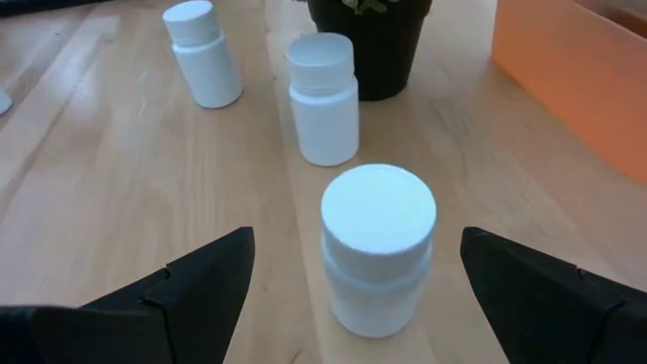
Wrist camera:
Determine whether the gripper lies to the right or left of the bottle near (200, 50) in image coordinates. right
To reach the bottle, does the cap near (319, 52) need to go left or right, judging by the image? left
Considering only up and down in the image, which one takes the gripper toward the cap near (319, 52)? up
